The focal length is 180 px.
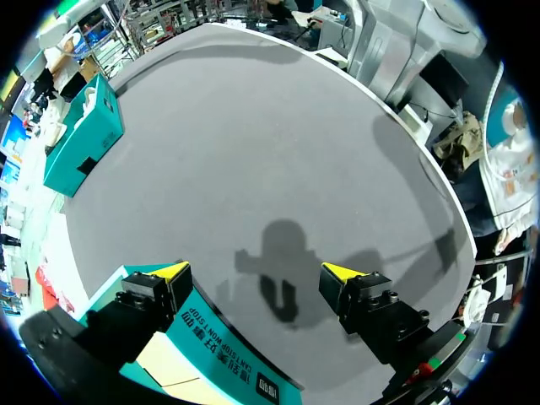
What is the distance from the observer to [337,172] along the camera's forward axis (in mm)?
315

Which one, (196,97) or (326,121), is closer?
(326,121)

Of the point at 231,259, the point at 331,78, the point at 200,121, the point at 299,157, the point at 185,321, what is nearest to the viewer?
the point at 185,321

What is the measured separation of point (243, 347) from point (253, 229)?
211mm

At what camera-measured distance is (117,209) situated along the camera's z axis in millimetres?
309

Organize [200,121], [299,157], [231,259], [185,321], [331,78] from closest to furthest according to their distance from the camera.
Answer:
[185,321] → [231,259] → [299,157] → [200,121] → [331,78]

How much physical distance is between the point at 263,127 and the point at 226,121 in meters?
0.083

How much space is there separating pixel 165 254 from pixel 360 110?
1.773 ft

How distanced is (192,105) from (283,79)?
0.244 metres

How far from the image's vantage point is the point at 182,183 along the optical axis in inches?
12.55

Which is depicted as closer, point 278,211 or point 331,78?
point 278,211

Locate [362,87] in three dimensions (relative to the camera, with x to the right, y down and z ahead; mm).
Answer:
(293, -342, 391)

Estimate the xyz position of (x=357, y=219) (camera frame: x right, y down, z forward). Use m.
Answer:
(0.168, 0.032, 0.291)

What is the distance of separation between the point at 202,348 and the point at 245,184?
0.267 metres

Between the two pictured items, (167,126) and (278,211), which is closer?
(278,211)

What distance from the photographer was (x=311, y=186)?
30.9 centimetres

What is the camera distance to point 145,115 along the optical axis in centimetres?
37.9

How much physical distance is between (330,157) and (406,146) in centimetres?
24.2

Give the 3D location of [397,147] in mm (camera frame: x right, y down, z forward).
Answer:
(327, -134, 332)

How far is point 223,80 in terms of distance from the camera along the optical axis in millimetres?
396

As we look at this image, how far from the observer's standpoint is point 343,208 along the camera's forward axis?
29.7 centimetres

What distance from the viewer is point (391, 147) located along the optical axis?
13.04 inches

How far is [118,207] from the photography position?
310 mm
